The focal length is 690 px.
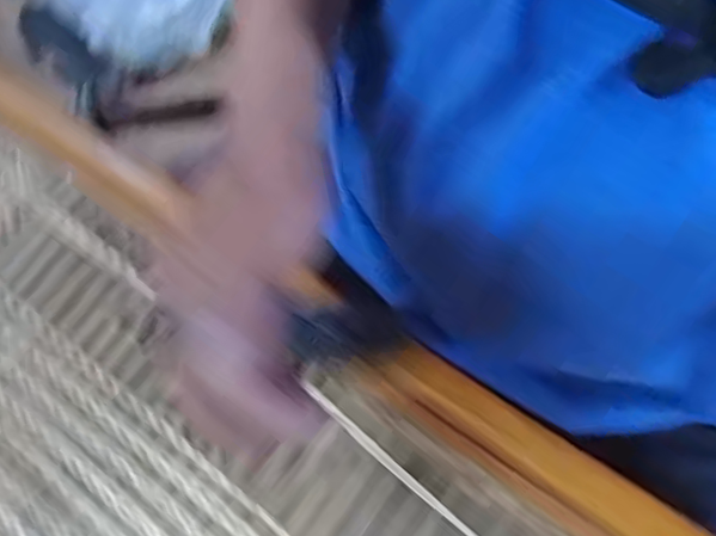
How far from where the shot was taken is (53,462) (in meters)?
0.365

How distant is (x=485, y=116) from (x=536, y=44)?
3.5cm

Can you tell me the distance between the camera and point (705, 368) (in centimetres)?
30.5

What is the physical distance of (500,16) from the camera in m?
0.248

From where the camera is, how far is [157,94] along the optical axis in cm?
58.3

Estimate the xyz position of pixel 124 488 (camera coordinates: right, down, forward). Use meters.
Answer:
(-0.116, 0.108, 0.358)

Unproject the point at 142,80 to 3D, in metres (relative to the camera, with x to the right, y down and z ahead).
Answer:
(-0.189, -0.166, 0.589)

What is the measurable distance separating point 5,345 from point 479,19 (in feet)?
1.019

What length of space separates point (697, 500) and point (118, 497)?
28.3 cm

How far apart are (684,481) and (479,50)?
0.788 ft

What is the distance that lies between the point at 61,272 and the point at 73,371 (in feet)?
0.196

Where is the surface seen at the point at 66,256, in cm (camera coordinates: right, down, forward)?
(-17.0, -0.9, 40.5)

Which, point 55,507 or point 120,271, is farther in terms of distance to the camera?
point 120,271

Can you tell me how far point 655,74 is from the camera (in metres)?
0.237

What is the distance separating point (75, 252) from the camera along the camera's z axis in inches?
15.92

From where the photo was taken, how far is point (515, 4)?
0.793ft

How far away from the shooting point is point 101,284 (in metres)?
0.396

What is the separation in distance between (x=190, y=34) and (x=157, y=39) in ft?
0.098

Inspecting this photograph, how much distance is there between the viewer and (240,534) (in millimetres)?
341
